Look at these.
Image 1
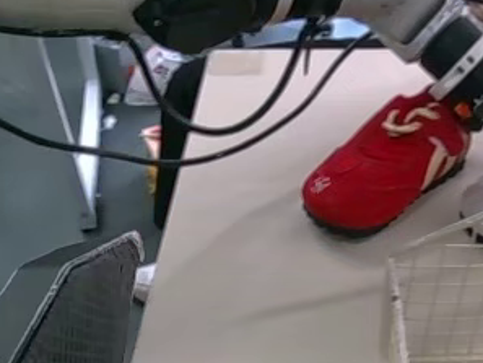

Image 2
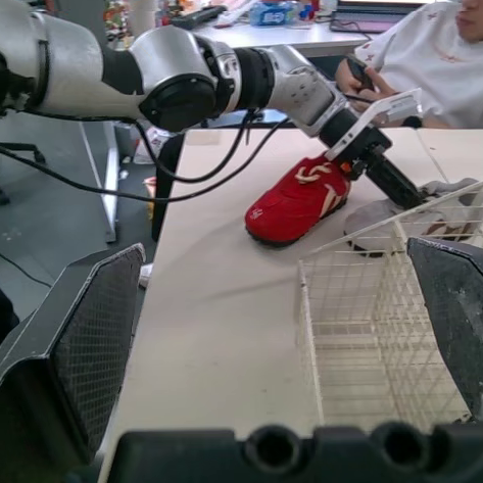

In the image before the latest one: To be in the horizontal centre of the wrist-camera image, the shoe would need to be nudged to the left.
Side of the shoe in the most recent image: right.
